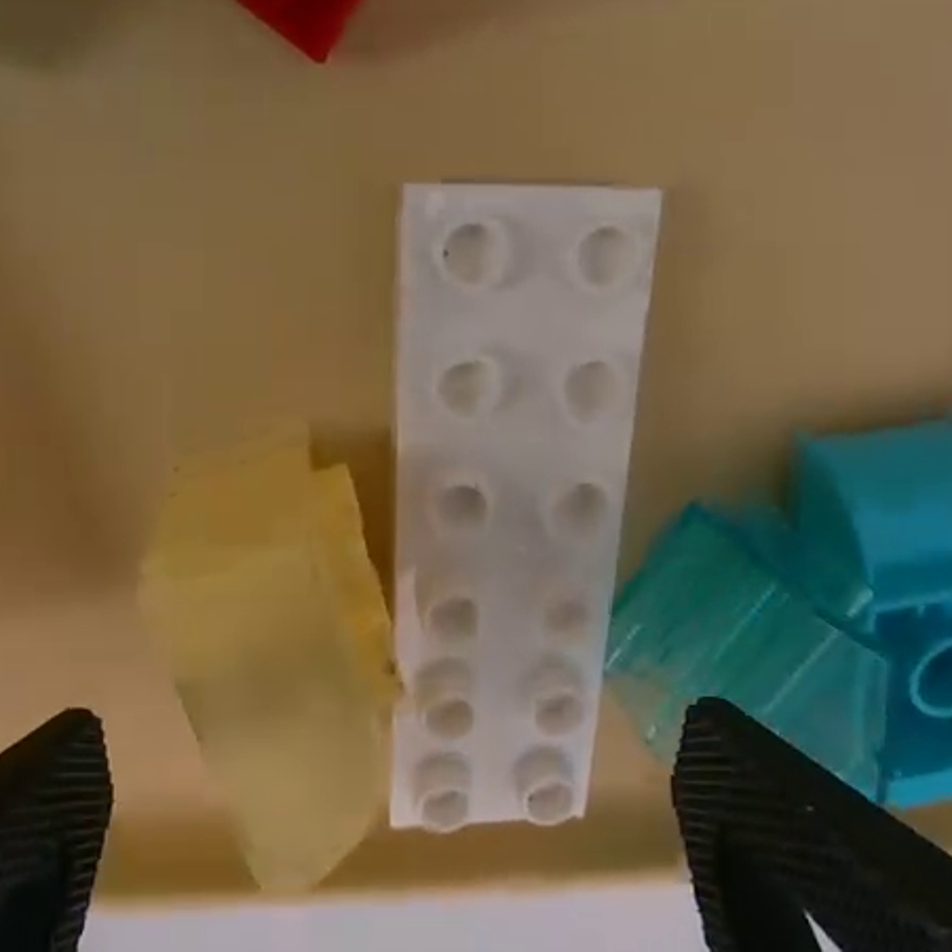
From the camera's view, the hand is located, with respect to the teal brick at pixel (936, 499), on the left.
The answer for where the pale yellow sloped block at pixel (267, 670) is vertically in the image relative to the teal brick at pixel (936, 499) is down.
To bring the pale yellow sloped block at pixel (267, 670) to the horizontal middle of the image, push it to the right.
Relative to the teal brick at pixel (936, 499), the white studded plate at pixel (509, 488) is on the left in the image.
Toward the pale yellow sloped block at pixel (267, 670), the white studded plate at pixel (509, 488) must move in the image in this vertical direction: down.
